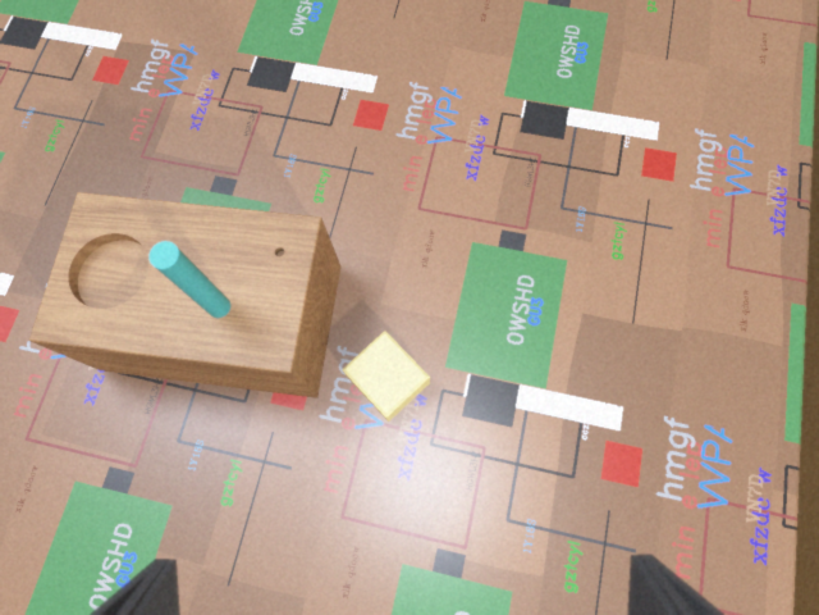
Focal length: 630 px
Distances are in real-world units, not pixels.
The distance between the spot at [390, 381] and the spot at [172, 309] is 10.2 centimetres.
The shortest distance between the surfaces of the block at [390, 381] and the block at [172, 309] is 1.3 centimetres.
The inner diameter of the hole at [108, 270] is 3.5 centimetres.
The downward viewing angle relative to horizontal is 72°.
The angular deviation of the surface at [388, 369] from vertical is 90°.
